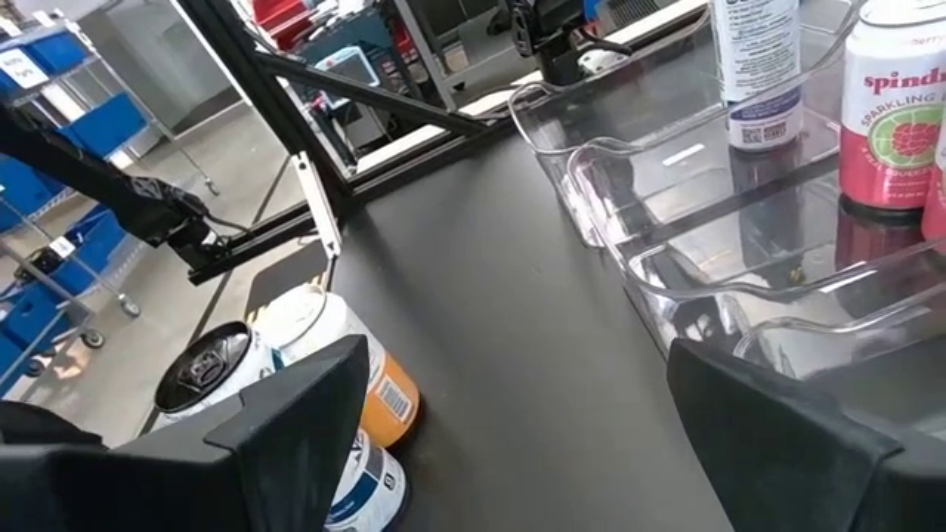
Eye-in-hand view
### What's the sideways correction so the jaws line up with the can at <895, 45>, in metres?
0.211 metres right

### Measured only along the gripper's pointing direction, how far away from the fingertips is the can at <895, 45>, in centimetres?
approximately 18.1 centimetres

